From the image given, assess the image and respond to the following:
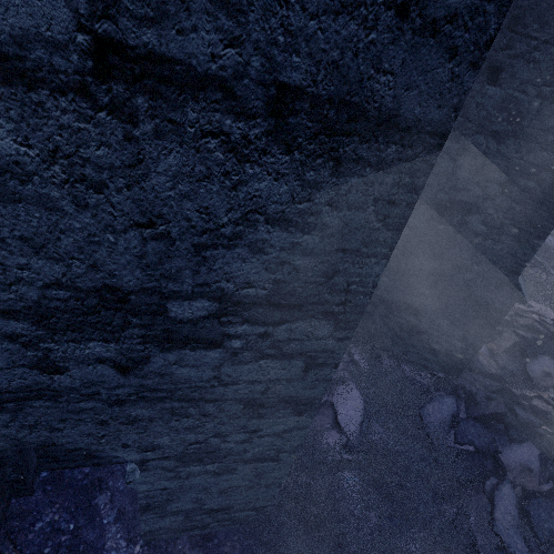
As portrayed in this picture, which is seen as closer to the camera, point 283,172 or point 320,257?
point 283,172

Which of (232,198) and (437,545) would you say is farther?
(437,545)

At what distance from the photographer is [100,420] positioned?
216 cm

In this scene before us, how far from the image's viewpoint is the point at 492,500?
4.07 metres

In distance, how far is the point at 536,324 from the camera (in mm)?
6611

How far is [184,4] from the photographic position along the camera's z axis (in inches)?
38.1

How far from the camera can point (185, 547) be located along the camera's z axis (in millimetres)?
3625

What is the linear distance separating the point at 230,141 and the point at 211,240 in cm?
42

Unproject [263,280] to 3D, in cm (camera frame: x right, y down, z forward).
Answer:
(-6, 1, 166)

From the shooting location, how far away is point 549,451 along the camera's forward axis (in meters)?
4.48

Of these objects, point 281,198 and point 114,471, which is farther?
point 114,471

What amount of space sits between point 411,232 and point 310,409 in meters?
3.09

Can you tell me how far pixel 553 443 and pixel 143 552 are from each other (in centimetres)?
514

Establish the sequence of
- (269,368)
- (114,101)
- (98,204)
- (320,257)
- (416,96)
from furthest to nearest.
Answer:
(269,368) → (320,257) → (98,204) → (416,96) → (114,101)

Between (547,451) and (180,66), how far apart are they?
19.3 ft

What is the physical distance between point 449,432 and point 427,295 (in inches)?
74.2

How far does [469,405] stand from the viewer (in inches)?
205

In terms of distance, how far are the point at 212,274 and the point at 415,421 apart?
4.33 m

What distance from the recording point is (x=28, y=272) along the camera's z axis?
144 cm

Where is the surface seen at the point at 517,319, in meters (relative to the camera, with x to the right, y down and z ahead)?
(4.86, 0.84, 6.86)

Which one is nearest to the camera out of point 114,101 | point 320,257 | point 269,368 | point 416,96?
point 114,101

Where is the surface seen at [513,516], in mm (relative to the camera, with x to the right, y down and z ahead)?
(2745, 2766, 4026)

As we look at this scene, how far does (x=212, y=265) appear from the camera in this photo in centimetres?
156
